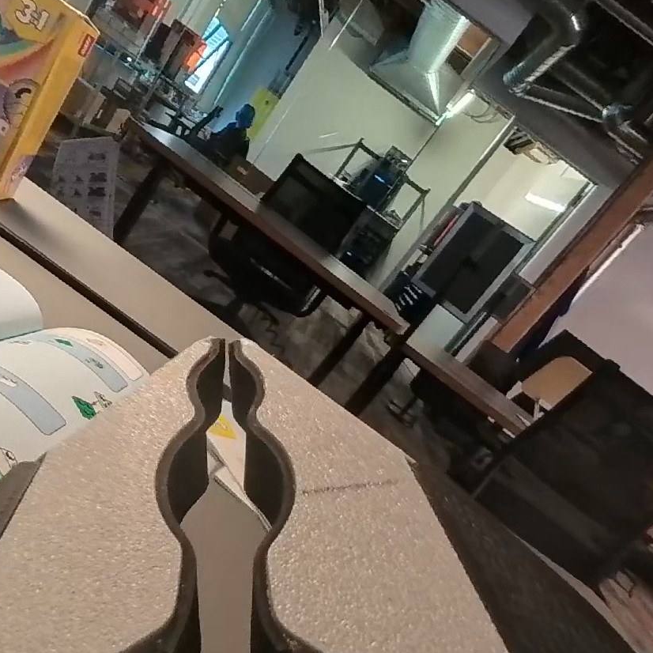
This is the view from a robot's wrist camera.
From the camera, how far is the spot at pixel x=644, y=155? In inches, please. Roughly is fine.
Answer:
around 205 in
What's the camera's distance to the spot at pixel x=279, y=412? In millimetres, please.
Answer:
around 107 mm
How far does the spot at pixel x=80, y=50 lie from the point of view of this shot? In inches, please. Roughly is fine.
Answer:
around 18 in
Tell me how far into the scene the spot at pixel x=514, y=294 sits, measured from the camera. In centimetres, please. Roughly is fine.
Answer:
around 490 cm
